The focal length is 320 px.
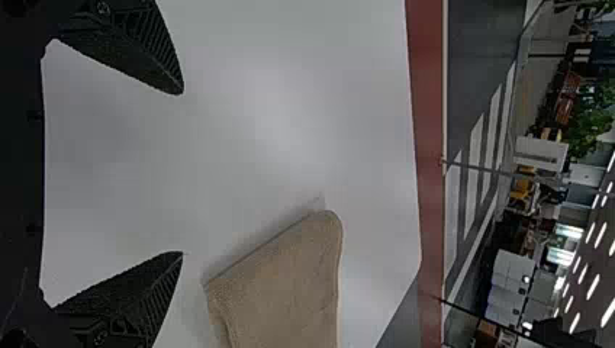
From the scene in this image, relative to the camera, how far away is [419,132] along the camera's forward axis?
278.3cm

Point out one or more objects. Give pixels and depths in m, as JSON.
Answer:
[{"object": "towel", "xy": [283, 289], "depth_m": 0.368}]

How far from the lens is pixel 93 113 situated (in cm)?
19.9

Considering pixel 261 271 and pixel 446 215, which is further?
pixel 446 215

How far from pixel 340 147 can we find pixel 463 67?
3.44 meters

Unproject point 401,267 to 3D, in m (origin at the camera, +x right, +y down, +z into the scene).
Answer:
(0.216, 0.219, 0.724)

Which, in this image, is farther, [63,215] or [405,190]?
[405,190]

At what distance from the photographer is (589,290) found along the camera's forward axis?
7.24 m

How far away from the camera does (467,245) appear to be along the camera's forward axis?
548.0 centimetres

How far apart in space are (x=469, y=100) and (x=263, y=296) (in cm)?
398.5

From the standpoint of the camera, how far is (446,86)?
9.864ft

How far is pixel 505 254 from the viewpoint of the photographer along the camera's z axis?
22.559 feet

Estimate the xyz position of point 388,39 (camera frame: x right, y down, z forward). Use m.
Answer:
(0.116, -0.192, 0.452)

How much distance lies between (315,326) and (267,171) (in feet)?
0.85

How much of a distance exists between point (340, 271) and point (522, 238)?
9052 millimetres

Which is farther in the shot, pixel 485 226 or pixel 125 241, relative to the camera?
pixel 485 226

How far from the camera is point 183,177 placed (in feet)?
0.84

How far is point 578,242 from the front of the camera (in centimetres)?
780.4
